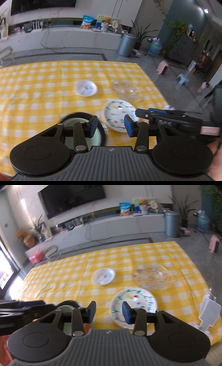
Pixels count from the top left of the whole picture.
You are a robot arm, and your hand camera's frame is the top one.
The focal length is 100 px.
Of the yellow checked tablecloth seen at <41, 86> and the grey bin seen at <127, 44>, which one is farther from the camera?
the grey bin

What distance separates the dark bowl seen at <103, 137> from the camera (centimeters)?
22.2cm

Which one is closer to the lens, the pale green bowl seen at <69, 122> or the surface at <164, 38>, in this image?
the pale green bowl seen at <69, 122>

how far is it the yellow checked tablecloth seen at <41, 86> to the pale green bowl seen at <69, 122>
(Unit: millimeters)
268mm

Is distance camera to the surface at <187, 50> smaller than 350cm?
yep

